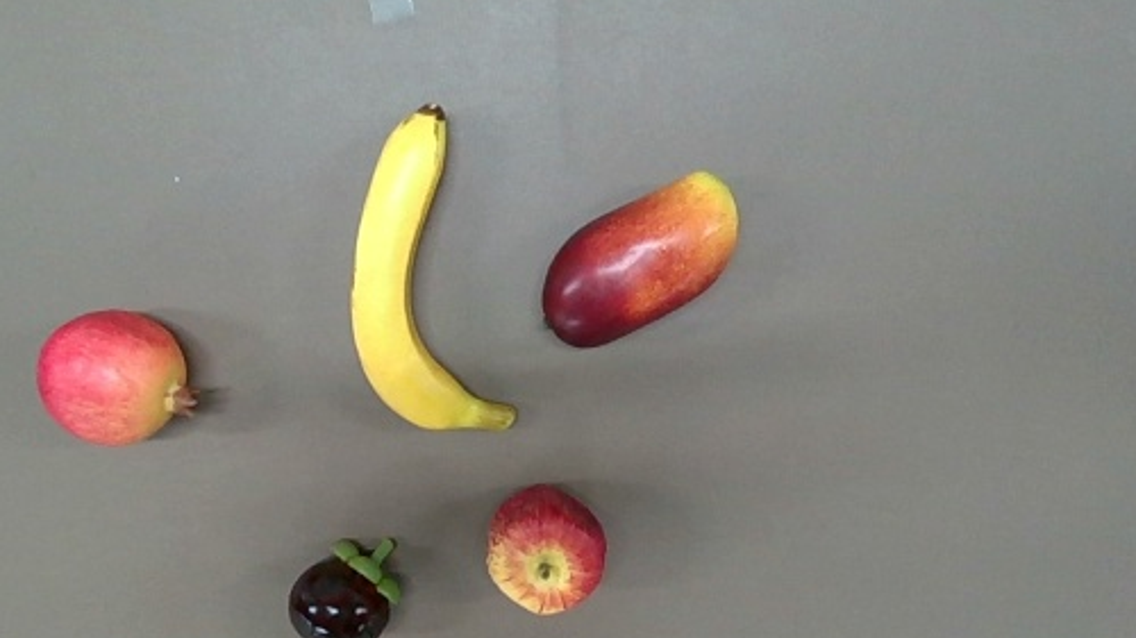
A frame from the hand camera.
If a line-scan sensor read this frame column by column starting from the left edge, which would it capture first, the banana or the oblong red-yellow mango-like fruit at (644,259)?

the banana

If a tape measure were stretched from the oblong red-yellow mango-like fruit at (644,259) to the banana, which way would it unroll in the image, right or left?

left

